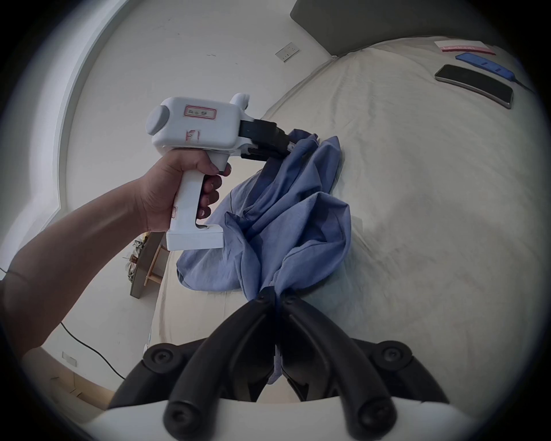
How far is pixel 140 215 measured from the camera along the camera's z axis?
15.9 centimetres

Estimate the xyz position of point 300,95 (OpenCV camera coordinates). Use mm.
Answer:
(117, -589, 615)

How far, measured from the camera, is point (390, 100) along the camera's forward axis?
0.174 metres

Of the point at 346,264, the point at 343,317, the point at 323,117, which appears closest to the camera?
the point at 343,317

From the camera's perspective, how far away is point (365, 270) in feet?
0.381

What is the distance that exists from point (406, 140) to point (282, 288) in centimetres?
20.1

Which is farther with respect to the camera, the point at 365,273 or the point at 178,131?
the point at 178,131

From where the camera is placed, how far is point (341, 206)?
5.05 inches

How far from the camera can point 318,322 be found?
6.5cm

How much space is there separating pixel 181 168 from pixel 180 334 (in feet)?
1.318

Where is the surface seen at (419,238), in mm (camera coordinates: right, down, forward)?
(110, 13, 92)

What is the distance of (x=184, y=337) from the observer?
283 millimetres

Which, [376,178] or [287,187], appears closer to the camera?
[376,178]

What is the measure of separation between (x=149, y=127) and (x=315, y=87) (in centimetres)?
66.8

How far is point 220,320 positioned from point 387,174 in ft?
0.988

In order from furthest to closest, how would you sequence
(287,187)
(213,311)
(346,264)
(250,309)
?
(213,311) → (287,187) → (346,264) → (250,309)

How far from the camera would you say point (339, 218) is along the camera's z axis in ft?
0.428

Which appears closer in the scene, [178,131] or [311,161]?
[178,131]

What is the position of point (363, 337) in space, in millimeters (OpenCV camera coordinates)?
(64, 85, 88)

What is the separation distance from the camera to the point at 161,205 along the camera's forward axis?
0.167 metres

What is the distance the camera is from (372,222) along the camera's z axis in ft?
0.433

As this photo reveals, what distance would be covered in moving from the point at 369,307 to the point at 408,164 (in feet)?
0.456

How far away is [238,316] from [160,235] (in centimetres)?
182.8
